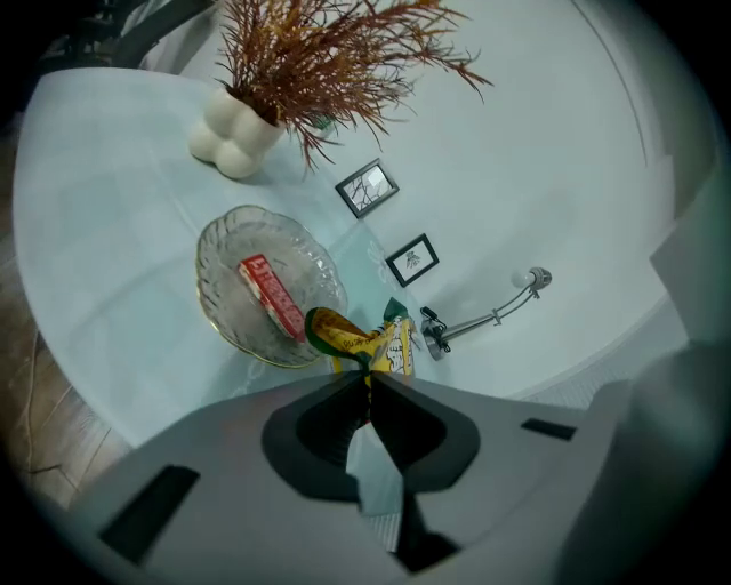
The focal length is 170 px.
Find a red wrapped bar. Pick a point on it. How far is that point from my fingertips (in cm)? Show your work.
Where the fingertips would meet: at (378, 368), depth ≈ 11.0 cm
Red wrapped bar: at (271, 301), depth ≈ 13.5 cm
Forward = object depth − fingertip depth = 13.5 − 11.0 = 2.5 cm
Right of the fingertips ≈ -8.8 cm
Down from the fingertips ≈ -4.3 cm
Straight-line distance = √(forward² + right² + down²) = √(2.5² + (-8.8)² + (-4.3)²) = 10.1 cm
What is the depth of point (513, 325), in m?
0.622
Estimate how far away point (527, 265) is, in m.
0.512
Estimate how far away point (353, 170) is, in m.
0.460
